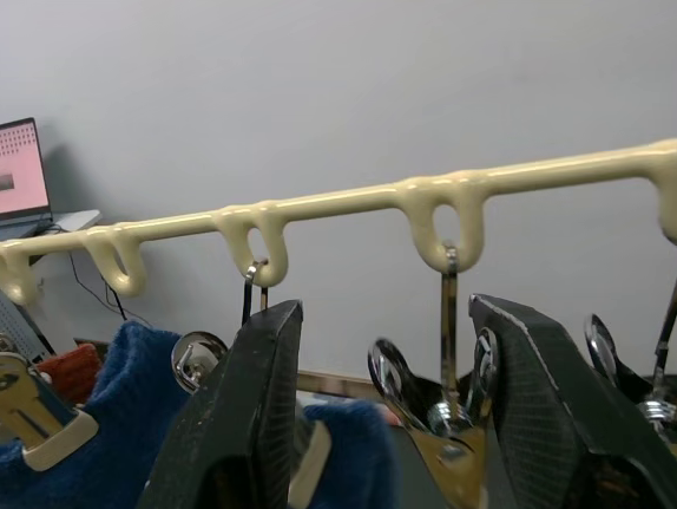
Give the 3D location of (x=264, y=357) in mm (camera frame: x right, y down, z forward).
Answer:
(-12, 16, 74)

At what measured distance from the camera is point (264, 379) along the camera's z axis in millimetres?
70

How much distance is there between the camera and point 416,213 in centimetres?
10.6

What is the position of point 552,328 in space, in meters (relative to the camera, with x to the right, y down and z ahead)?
(0.037, 0.013, 0.078)

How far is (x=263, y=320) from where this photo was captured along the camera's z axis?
0.086 m

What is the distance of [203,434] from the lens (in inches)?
2.46

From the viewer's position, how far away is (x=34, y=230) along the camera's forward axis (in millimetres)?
935

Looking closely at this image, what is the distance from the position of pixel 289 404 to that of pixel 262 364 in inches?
0.52

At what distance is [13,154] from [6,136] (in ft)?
0.133

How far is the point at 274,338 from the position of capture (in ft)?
0.256

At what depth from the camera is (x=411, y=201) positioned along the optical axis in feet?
0.346

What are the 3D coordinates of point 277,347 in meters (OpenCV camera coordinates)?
(-0.010, 0.016, 0.077)

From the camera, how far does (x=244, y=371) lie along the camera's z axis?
2.81 inches

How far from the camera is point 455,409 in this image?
9.6 cm
